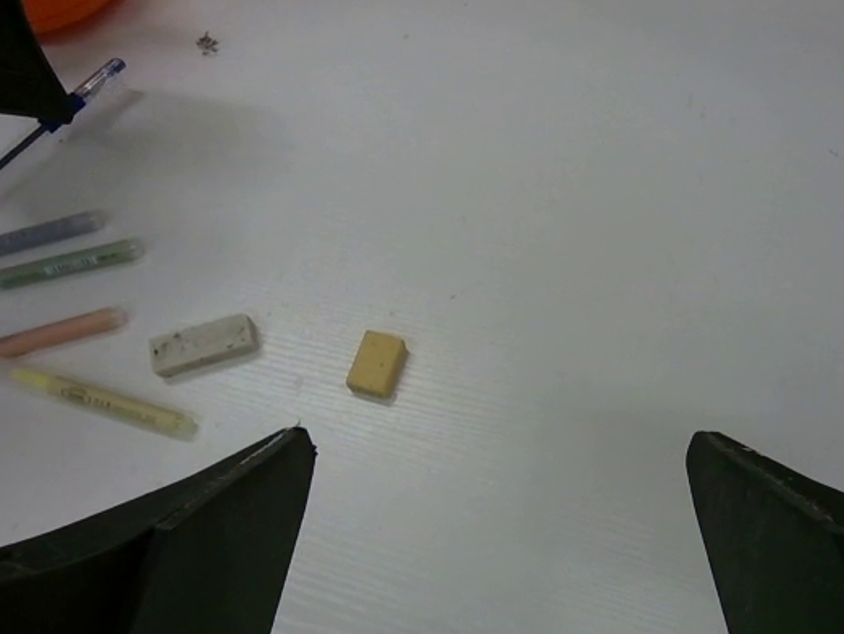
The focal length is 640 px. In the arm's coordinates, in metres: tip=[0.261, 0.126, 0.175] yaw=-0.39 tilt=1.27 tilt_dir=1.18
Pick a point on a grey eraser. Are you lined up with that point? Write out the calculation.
Grey eraser: pixel (194, 348)
Where the gripper would land, going straight down: (499, 543)
Gap right in the picture ≈ -0.165 m
Gap up in the picture ≈ 0.099 m
Picture right, in the arm's axes = (cos(yaw), sin(yaw)) = (cos(-0.39), sin(-0.39)) = (0.925, -0.380)
Picture up, in the arm's axes = (-sin(yaw), cos(yaw)) = (0.380, 0.925)
Move = gap right × picture right + gap up × picture up = -0.165 × (0.925, -0.380) + 0.099 × (0.380, 0.925) = (-0.115, 0.154) m
Goal = tip + move = (0.261, 0.126) + (-0.115, 0.154) = (0.146, 0.280) m
Distance to move = √((-0.115)² + 0.154²) = 0.192 m
Lined up (within 0.02 m)? 0.192 ≥ 0.02, so no
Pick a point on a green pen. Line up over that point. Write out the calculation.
Green pen: pixel (125, 251)
Where the gripper would land, going straight down: (499, 543)
Gap right in the picture ≈ -0.220 m
Gap up in the picture ≈ 0.162 m
Picture right, in the arm's axes = (cos(yaw), sin(yaw)) = (cos(-0.39), sin(-0.39)) = (0.925, -0.380)
Picture up, in the arm's axes = (-sin(yaw), cos(yaw)) = (0.380, 0.925)
Move = gap right × picture right + gap up × picture up = -0.220 × (0.925, -0.380) + 0.162 × (0.380, 0.925) = (-0.142, 0.233) m
Goal = tip + move = (0.261, 0.126) + (-0.142, 0.233) = (0.119, 0.359) m
Distance to move = √((-0.142)² + 0.233²) = 0.273 m
Lined up before moving (within 0.02 m)? 0.273 ≥ 0.02, so no
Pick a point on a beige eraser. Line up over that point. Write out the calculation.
Beige eraser: pixel (380, 358)
Where the gripper would land, going straight down: (499, 543)
Gap right in the picture ≈ -0.063 m
Gap up in the picture ≈ 0.093 m
Picture right, in the arm's axes = (cos(yaw), sin(yaw)) = (cos(-0.39), sin(-0.39)) = (0.925, -0.380)
Picture up, in the arm's axes = (-sin(yaw), cos(yaw)) = (0.380, 0.925)
Move = gap right × picture right + gap up × picture up = -0.063 × (0.925, -0.380) + 0.093 × (0.380, 0.925) = (-0.023, 0.110) m
Goal = tip + move = (0.261, 0.126) + (-0.023, 0.110) = (0.238, 0.236) m
Distance to move = √((-0.023)² + 0.110²) = 0.112 m
Lined up before moving (within 0.02 m)? 0.112 ≥ 0.02, so no
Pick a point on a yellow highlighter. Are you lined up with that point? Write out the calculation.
Yellow highlighter: pixel (130, 409)
Where the gripper would land, going straight down: (499, 543)
Gap right in the picture ≈ -0.193 m
Gap up in the picture ≈ 0.064 m
Picture right, in the arm's axes = (cos(yaw), sin(yaw)) = (cos(-0.39), sin(-0.39)) = (0.925, -0.380)
Picture up, in the arm's axes = (-sin(yaw), cos(yaw)) = (0.380, 0.925)
Move = gap right × picture right + gap up × picture up = -0.193 × (0.925, -0.380) + 0.064 × (0.380, 0.925) = (-0.154, 0.133) m
Goal = tip + move = (0.261, 0.126) + (-0.154, 0.133) = (0.107, 0.259) m
Distance to move = √((-0.154)² + 0.133²) = 0.203 m
Lined up (within 0.02 m)? 0.203 ≥ 0.02, so no
